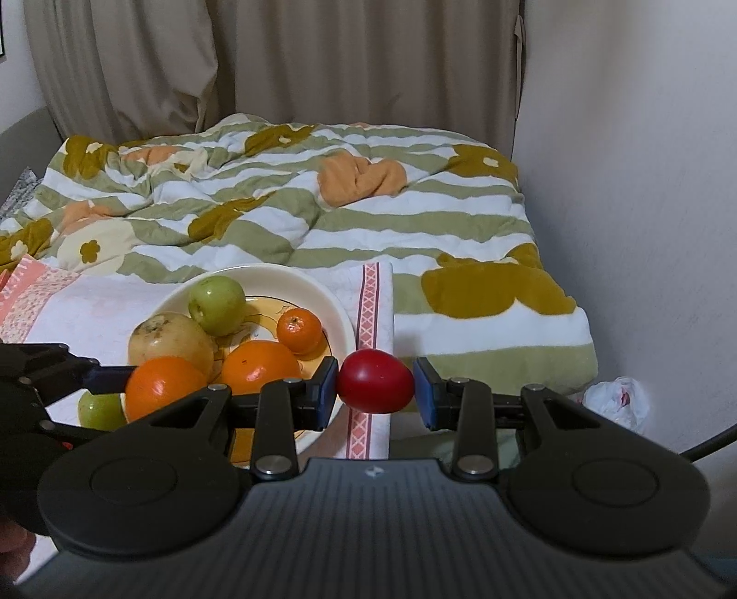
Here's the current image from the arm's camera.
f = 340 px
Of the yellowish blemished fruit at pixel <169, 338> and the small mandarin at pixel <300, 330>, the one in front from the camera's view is the yellowish blemished fruit.
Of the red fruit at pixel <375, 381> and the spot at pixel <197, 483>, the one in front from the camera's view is the spot at pixel <197, 483>.
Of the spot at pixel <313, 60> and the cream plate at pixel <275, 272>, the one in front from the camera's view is the cream plate at pixel <275, 272>.
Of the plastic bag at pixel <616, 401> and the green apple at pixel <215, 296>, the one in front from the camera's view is the green apple.
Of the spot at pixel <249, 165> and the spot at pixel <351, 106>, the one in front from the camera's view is the spot at pixel <249, 165>.
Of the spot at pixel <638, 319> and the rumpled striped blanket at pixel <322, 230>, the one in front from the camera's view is the spot at pixel <638, 319>.
